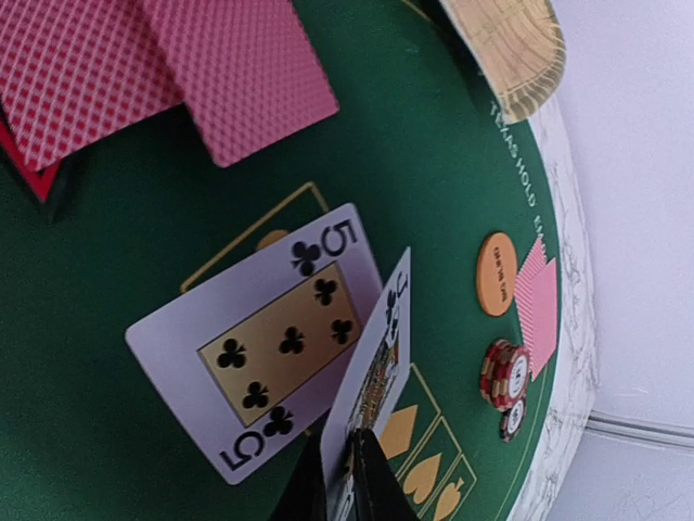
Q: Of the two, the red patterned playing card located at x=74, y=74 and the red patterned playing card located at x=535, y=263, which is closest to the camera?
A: the red patterned playing card located at x=74, y=74
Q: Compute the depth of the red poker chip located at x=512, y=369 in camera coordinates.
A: 19.7 cm
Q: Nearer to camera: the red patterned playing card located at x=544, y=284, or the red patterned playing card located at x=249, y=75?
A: the red patterned playing card located at x=249, y=75
